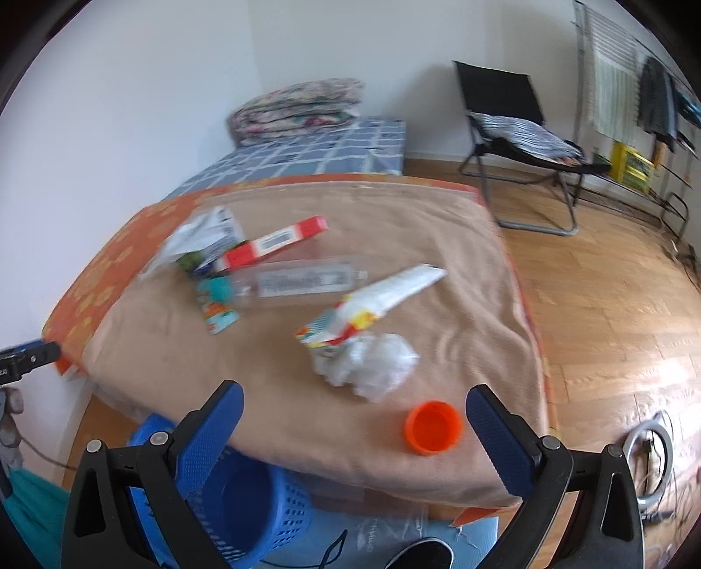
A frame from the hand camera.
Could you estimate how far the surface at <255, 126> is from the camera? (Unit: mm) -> 1226 millimetres.
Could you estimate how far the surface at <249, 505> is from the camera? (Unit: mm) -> 357 millimetres.
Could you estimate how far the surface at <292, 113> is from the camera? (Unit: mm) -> 1191 millimetres.
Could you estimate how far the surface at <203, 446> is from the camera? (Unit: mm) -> 73 millimetres.
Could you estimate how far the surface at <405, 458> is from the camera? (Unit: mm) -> 201 millimetres.
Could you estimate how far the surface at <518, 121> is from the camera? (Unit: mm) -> 954 millimetres.
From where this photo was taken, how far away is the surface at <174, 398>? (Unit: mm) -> 245 millimetres.
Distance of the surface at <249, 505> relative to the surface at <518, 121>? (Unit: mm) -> 1771 millimetres.
